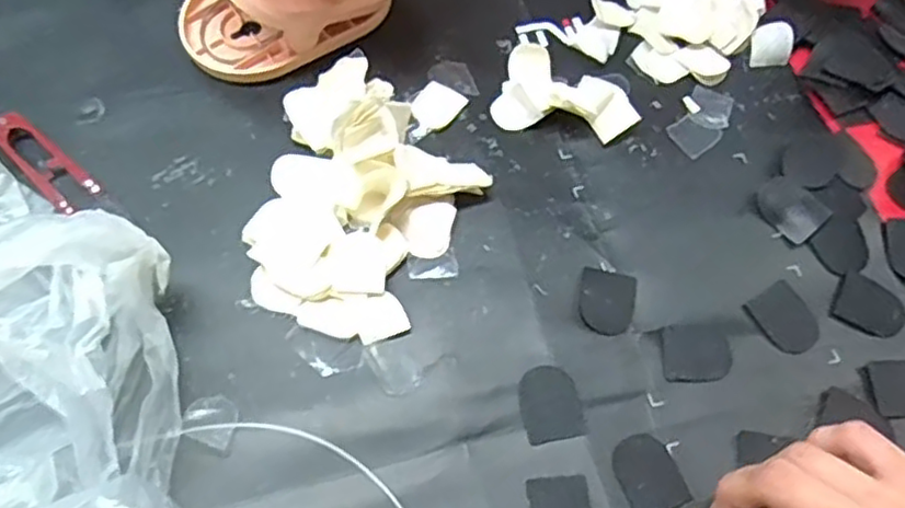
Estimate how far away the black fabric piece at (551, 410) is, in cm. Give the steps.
Endpoints: (540, 366), (556, 441)
True size ≈ 3.6 cm
Apparent size = √((556 − 540)² + (441 − 366)²) = 77 px
Focal length ≈ 730 px
Depth = focal length × true size ÷ apparent size = 730 × 3.6 ÷ 77 = 34.1 cm
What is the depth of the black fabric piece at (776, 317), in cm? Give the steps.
Endpoints: (762, 291), (809, 349)
True size ≈ 3.8 cm
Apparent size = √((809 − 762)² + (349 − 291)²) = 75 px
Depth = focal length × true size ÷ apparent size = 730 × 3.8 ÷ 75 = 37.0 cm
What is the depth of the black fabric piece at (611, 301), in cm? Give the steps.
Endpoints: (606, 271), (606, 335)
True size ≈ 3.2 cm
Apparent size = 335 − 271 = 64 px
Depth = focal length × true size ÷ apparent size = 730 × 3.2 ÷ 64 = 36.5 cm
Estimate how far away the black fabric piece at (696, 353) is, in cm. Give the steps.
Endpoints: (661, 354), (732, 354)
True size ≈ 3.5 cm
Apparent size = 732 − 661 = 71 px
Depth = focal length × true size ÷ apparent size = 730 × 3.5 ÷ 71 = 36.0 cm
